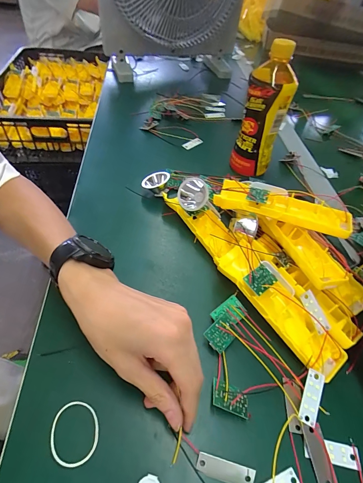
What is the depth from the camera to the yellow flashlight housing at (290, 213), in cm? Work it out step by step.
Edge pixels: (215, 194), (352, 228)
Physical size across the line of sight ≈ 17.9 cm
Size in pixels = √((352 − 215)² + (228 − 194)²) = 141 px
Focal length ≈ 280 px
Depth = focal length × physical size / size in pixels = 280 × 17.9 / 141 = 35.5 cm
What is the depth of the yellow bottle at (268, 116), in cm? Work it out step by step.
Edge pixels: (289, 39), (238, 174)
Physical size across the line of sight ≈ 23.3 cm
Size in pixels = √((289 − 238)² + (174 − 39)²) = 144 px
Depth = focal length × physical size / size in pixels = 280 × 23.3 / 144 = 45.3 cm
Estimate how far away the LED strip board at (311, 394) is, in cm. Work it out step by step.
Edge pixels: (317, 371), (305, 424)
Physical size across the line of sight ≈ 4.9 cm
Size in pixels = √((317 − 305)² + (424 − 371)²) = 54 px
Depth = focal length × physical size / size in pixels = 280 × 4.9 / 54 = 25.4 cm
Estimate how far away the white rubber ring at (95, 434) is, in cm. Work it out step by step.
Edge pixels: (74, 401), (74, 468)
Physical size across the line of sight ≈ 5.7 cm
Size in pixels = 468 − 401 = 67 px
Depth = focal length × physical size / size in pixels = 280 × 5.7 / 67 = 23.8 cm
